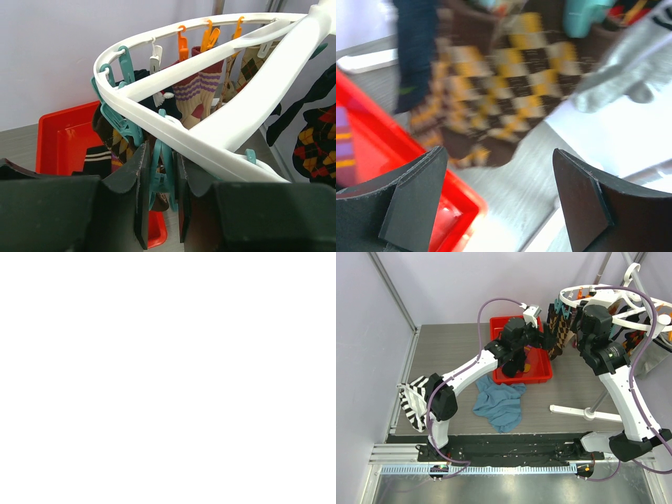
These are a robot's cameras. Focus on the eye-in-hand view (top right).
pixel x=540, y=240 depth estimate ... 42.6 cm
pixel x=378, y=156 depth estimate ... 38.1 cm
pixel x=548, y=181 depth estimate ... 53.1 cm
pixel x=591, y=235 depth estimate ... 8.6 cm
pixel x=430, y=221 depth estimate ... 11.4 cm
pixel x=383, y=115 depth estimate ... 34.7 cm
